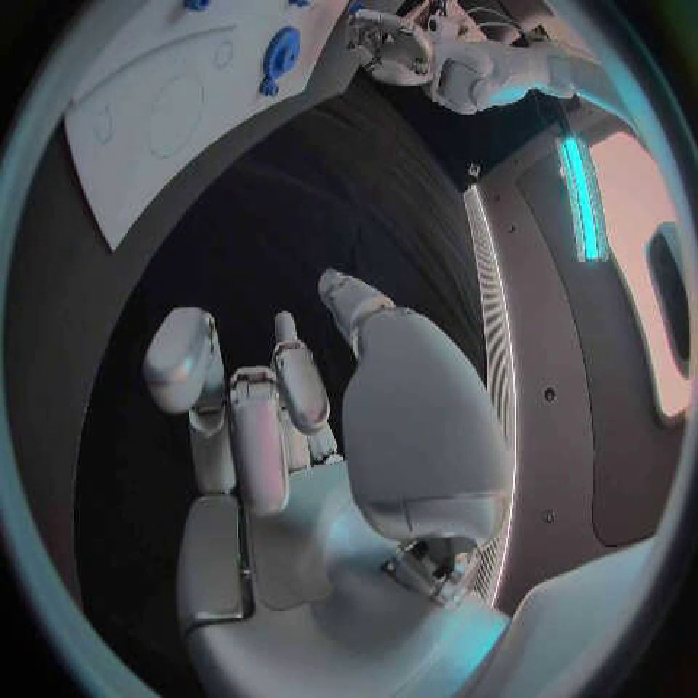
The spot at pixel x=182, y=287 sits 6.6 in from the camera.
